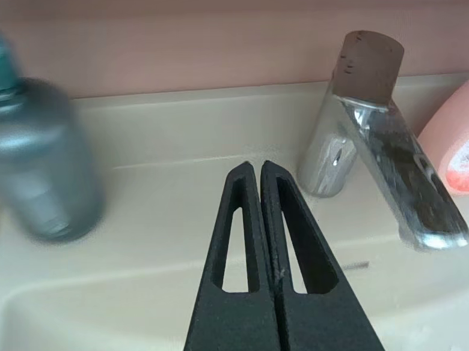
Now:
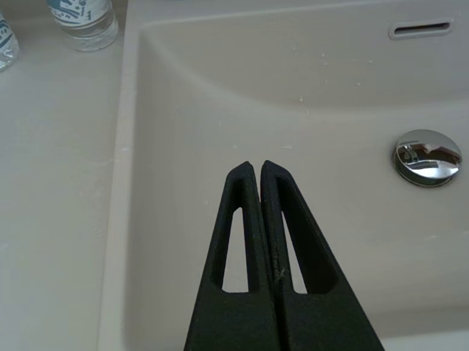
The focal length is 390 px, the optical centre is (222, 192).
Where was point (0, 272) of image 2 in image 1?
out of view
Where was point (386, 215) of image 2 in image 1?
out of view
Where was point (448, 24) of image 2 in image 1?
[365, 261]
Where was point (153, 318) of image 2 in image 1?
out of view
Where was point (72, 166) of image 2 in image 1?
out of view
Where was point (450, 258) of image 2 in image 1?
out of view
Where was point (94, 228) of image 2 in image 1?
out of view
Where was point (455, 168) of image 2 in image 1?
out of view
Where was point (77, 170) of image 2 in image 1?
out of view
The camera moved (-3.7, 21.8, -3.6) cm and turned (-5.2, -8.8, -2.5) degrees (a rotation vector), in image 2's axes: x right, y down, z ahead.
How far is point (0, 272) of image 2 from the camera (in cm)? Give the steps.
Same point in image 1: out of view, so can't triangulate
Depth: about 31.8 cm
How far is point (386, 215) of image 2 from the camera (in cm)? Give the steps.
Same point in image 1: out of view, so can't triangulate
Depth: about 39.0 cm
